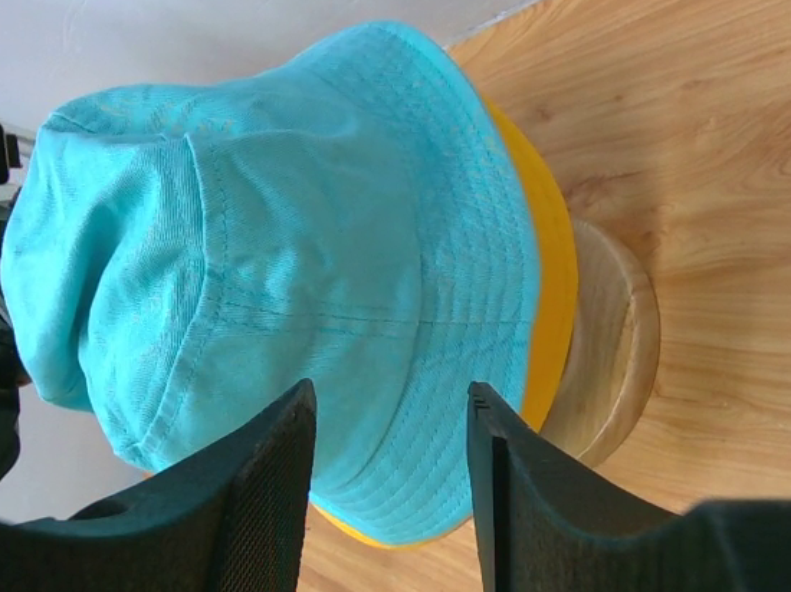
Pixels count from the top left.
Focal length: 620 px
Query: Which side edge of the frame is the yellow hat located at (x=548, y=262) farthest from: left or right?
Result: left
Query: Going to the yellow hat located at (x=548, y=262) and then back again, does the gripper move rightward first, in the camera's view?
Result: yes
